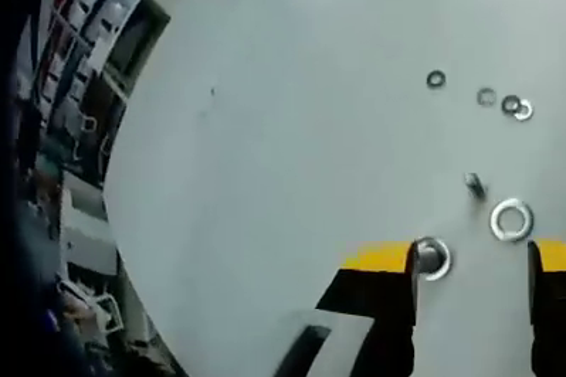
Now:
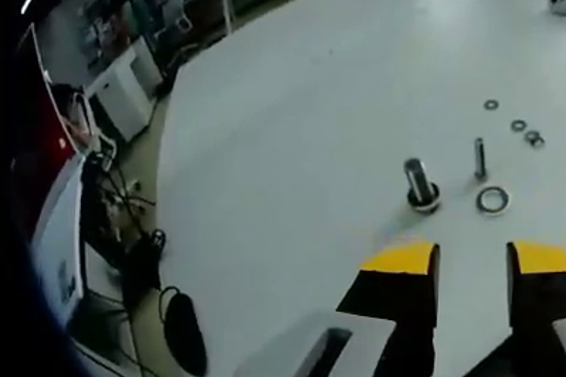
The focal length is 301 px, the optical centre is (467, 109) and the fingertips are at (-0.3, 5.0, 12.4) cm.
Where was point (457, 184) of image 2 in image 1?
[456, 218]
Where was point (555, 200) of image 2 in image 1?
out of view
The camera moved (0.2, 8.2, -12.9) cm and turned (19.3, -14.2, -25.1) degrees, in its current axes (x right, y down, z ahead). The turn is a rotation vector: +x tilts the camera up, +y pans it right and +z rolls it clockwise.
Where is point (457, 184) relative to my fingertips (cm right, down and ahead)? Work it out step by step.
In image 1: (456, 218)
Lens distortion: small
Corrected for the turn = (456, 218) rotated by (-19.3, 14.2, 25.1) degrees = (455, 350)
Disparity in y = 350 − 184 = 166 px
Pixels from centre = 350 − 109 = 241 px
Depth = (focal length × move down − pixels from centre × move ahead) / disparity = (301 × 8.2 − 241 × (-12.9)) / 166 = (2468.2 − (-3108.9)) / 166 = 5577.1 / 166 = 33.6 cm
Right of the camera ≈ -1.2 cm
Down from the camera ≈ 8.6 cm
From the fingertips = (right, down, depth) − fingertips = (-1.2, 8.6, 33.6) − (-0.3, 5.0, 12.4) = (-0.9, 3.6, 21.2) cm
Would the fingertips close on that exact spot? no
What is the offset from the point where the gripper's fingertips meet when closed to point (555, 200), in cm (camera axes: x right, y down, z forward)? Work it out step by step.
In image 1: out of view, so can't triangulate
Depth ≈ 30.5 cm
Right of the camera ≈ 9.5 cm
Down from the camera ≈ 9.8 cm
From the fingertips = (right, down, depth) − fingertips = (9.5, 9.8, 30.5) − (-0.3, 5.0, 12.4) = (9.8, 4.8, 18.1) cm
Would the fingertips close on that exact spot? no
